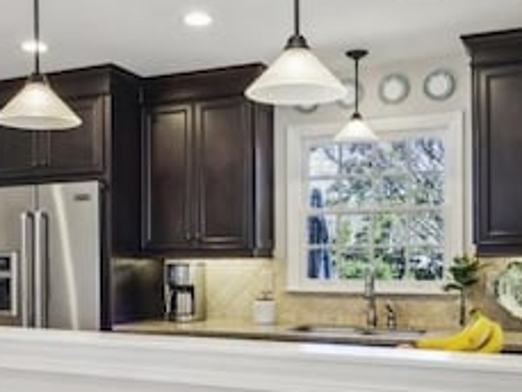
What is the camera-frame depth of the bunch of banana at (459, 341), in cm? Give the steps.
Opposite edges: (416, 340), (503, 343)
Real size across the view ≈ 25.0 cm
Size in pixels = √((503 - 416)² + (343 - 340)²) = 87 px
Focal length ≈ 710 px
Depth = focal length × real size / size in pixels = 710 × 25.0 / 87 = 204.0 cm
